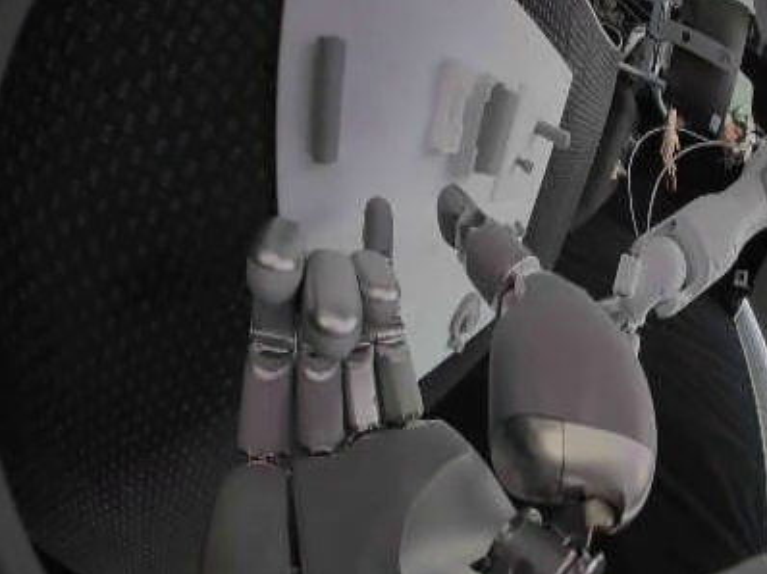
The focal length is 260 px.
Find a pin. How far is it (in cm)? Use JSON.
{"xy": [330, 97], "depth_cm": 10.5}
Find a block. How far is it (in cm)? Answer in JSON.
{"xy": [494, 128], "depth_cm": 18.5}
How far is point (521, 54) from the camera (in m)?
0.20
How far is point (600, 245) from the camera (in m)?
1.74
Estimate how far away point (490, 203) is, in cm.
28.2
